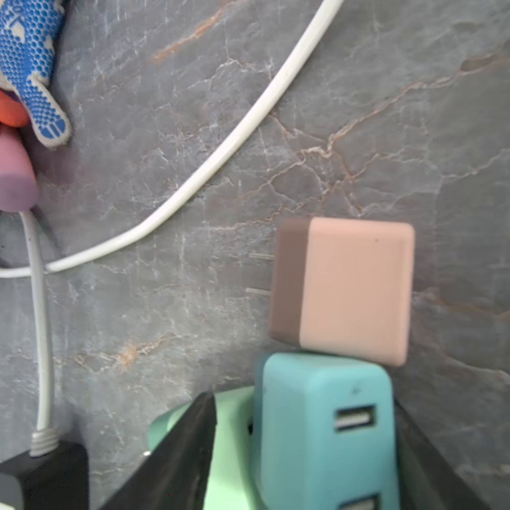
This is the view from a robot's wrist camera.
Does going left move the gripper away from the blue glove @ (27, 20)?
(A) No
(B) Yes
A
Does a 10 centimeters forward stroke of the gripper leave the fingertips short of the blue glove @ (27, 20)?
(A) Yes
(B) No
A
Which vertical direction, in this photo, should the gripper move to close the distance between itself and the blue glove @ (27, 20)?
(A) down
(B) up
B
